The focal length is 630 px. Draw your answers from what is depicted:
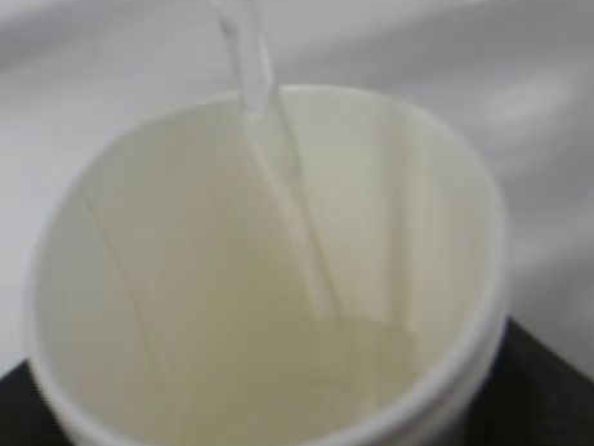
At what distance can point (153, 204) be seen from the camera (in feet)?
0.382

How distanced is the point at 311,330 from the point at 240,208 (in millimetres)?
37

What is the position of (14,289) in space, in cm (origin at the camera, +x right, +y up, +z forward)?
(-11.7, -2.7, 26.4)

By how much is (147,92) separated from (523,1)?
0.631 feet

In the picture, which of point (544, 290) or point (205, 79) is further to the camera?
point (205, 79)

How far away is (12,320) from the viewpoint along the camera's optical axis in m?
0.253

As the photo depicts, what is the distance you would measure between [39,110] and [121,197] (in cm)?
27.5

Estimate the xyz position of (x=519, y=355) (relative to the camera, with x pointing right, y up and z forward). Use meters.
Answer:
(0.030, -0.018, 0.087)

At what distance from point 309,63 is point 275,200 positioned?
7.54 inches

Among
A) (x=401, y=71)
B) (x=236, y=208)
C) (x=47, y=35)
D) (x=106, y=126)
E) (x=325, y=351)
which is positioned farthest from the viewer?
(x=47, y=35)

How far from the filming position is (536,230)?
0.209 meters

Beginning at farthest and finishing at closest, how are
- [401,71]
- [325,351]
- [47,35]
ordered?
[47,35] → [401,71] → [325,351]

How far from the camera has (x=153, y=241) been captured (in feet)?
0.390

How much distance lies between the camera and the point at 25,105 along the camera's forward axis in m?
0.362

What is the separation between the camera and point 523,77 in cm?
25.6

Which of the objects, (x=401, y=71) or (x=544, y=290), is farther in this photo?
(x=401, y=71)

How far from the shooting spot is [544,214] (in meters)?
0.212

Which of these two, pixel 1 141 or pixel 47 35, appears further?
pixel 47 35

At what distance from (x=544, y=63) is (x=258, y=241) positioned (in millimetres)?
179

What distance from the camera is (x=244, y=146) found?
0.121m

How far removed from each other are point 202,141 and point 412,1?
0.232 metres

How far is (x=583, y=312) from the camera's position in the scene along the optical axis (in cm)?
18.7

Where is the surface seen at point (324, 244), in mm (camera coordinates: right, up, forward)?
(6, -4, 134)
